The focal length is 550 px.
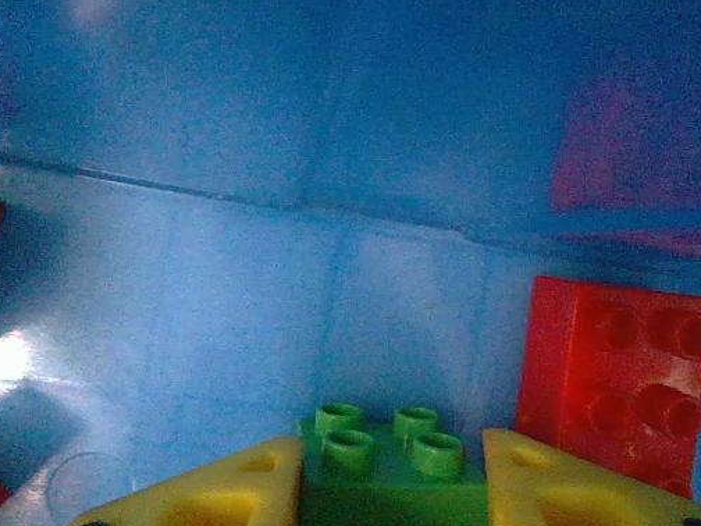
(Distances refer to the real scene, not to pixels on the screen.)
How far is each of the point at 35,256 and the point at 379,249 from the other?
6.9 centimetres

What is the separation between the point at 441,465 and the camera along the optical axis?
8.1 cm

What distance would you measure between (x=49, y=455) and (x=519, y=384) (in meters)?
0.101

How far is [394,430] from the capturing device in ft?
0.338

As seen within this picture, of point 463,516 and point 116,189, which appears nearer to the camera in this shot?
point 463,516

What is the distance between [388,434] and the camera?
10.1 centimetres

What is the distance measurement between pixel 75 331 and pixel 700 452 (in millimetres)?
146

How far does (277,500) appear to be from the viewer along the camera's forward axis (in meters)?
0.068

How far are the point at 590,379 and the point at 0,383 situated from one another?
0.377 ft

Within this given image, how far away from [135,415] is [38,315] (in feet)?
0.092

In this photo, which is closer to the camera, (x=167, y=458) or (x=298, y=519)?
(x=298, y=519)

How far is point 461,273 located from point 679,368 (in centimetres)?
4.7

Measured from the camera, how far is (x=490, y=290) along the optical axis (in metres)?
0.123

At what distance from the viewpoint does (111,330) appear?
0.114 m

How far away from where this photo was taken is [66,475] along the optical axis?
0.115 metres

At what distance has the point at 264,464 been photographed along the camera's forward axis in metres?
0.081

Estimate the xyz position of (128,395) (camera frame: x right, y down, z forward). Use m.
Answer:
(-0.046, 0.027, 0.115)

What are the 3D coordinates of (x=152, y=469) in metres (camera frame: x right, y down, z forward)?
(-0.041, 0.043, 0.116)

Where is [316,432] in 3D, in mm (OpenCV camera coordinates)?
(-6, 32, 103)

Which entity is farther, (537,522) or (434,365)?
(434,365)

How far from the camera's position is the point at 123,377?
11.5 centimetres
